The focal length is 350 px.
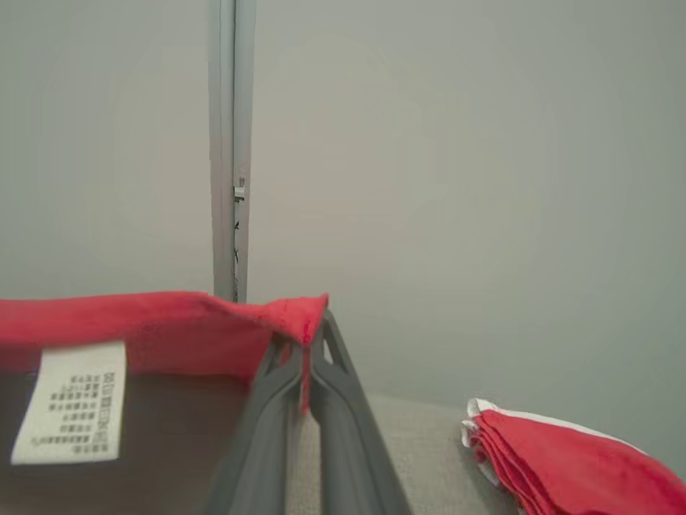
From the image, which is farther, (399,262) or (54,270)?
(54,270)

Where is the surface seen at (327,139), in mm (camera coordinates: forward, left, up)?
(536, 25, 172)

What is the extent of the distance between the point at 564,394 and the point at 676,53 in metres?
0.492

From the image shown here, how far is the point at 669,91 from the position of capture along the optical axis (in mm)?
478

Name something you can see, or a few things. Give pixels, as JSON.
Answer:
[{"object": "white label", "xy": [70, 404]}]

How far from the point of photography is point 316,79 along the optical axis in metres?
0.515

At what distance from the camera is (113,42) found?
1.698 feet

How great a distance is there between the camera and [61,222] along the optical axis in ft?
1.987

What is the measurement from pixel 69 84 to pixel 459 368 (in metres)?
0.799

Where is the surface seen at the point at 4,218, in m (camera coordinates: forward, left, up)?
(0.609, 0.659, 0.080)

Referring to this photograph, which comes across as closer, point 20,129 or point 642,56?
point 642,56

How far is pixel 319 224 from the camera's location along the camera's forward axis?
57.2cm

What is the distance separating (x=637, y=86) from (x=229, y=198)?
572 mm

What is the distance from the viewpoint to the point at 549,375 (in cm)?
60.0

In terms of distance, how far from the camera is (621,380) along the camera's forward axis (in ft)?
1.927

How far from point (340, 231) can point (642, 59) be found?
0.428m

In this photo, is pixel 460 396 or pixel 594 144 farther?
pixel 460 396

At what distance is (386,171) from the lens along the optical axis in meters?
0.539
